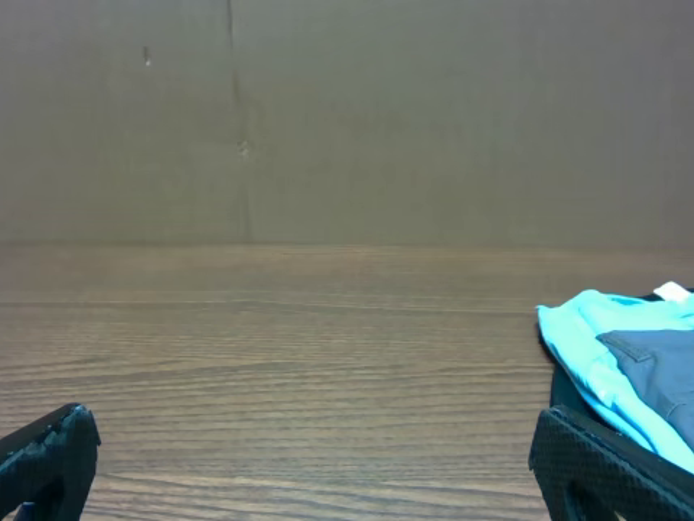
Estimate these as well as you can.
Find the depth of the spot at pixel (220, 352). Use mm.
419 mm

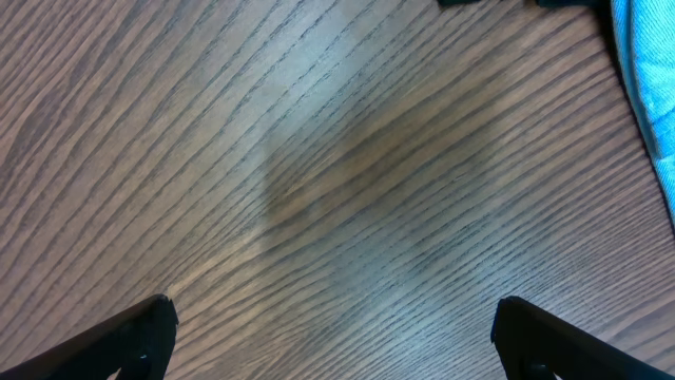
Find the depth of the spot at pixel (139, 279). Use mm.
202 mm

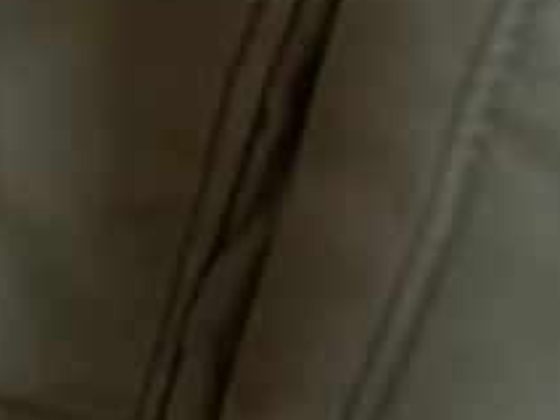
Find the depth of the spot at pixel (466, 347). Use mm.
96 mm

